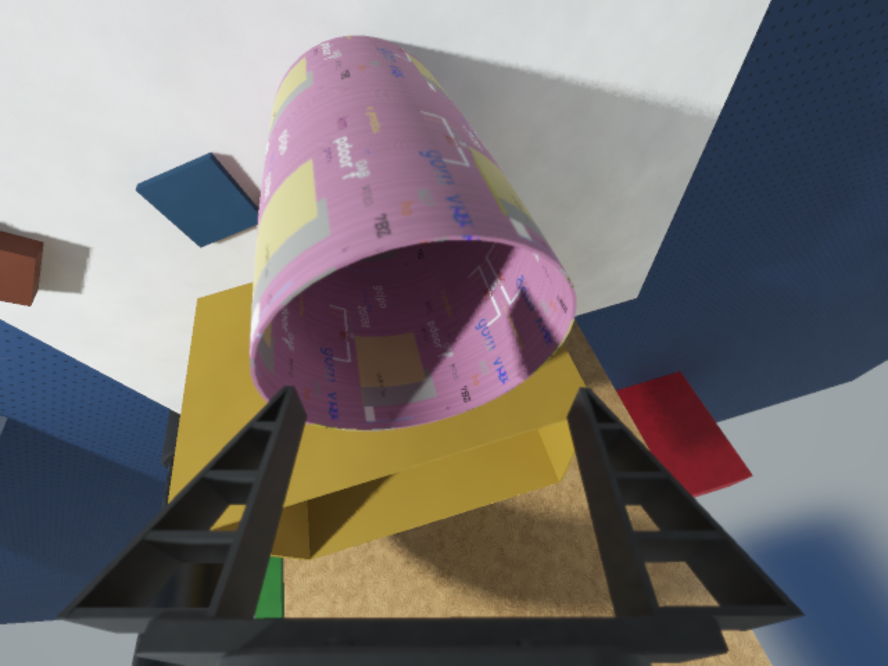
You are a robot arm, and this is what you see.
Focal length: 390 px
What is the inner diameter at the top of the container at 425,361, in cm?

12.0 cm

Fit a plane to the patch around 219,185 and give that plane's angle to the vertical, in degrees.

89°

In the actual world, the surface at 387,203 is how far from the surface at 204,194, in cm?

19.4 cm

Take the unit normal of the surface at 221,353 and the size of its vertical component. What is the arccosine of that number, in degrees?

90°

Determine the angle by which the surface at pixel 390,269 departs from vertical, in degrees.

3°

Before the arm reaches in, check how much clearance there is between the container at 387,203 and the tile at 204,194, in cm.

3.2 cm

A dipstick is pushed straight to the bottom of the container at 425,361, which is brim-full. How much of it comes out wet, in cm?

16.6 cm

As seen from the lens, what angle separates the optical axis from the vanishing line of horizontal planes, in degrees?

34°

